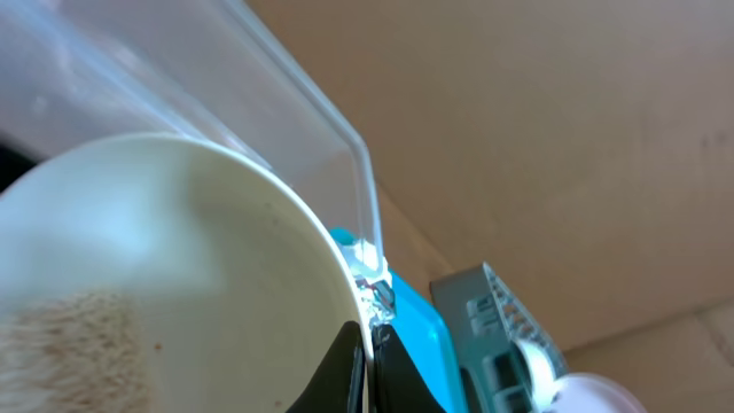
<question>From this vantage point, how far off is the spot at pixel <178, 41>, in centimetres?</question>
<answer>31.0 cm</answer>
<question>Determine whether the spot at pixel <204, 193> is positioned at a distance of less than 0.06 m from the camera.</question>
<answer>no</answer>
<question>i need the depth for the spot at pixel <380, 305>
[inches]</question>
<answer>14.7 in</answer>
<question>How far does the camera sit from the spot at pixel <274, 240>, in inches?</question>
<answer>4.8 in</answer>
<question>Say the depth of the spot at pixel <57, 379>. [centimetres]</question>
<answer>11.4 cm</answer>
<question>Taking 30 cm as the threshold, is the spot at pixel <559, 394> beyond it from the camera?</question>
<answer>yes</answer>
